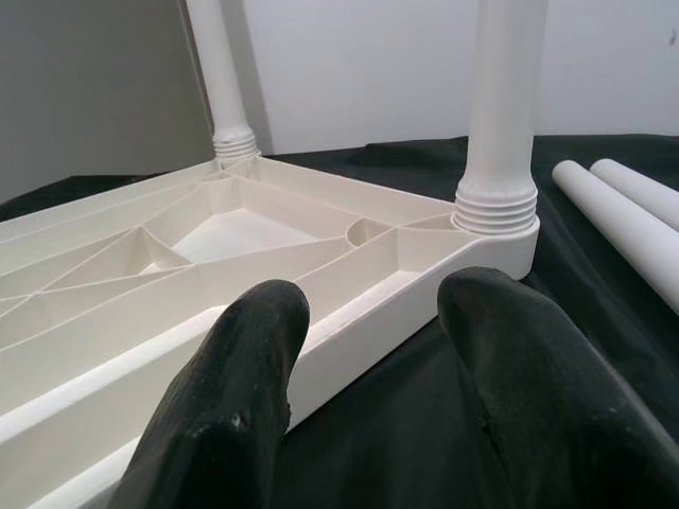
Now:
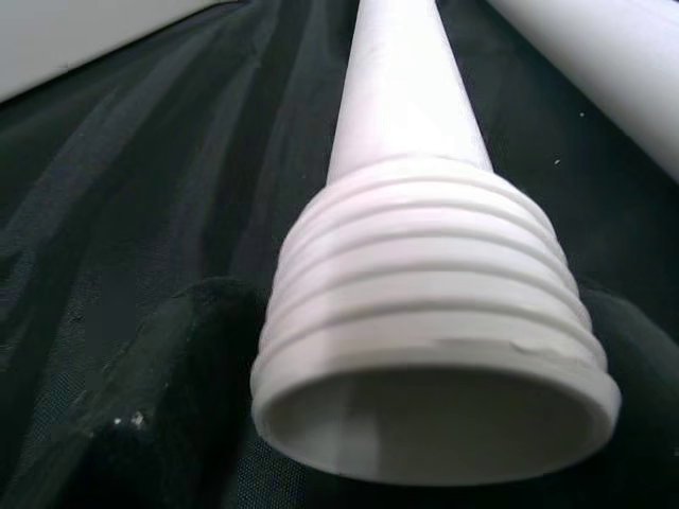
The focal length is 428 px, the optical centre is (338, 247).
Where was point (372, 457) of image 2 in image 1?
out of view
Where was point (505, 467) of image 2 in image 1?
out of view
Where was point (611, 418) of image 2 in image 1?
out of view
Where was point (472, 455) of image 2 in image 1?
out of view
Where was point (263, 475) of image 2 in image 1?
out of view
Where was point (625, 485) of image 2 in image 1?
out of view
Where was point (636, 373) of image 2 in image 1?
on the gripper
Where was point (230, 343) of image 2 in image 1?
on the gripper
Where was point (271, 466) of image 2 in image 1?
out of view
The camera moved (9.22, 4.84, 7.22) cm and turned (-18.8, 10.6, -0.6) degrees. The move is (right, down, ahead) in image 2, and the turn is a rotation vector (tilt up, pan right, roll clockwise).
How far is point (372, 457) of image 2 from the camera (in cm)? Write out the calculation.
In image 1: out of view, so can't triangulate
Depth ≈ 6.9 cm
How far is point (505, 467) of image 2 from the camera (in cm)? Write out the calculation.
In image 1: out of view, so can't triangulate
Depth ≈ 6.4 cm
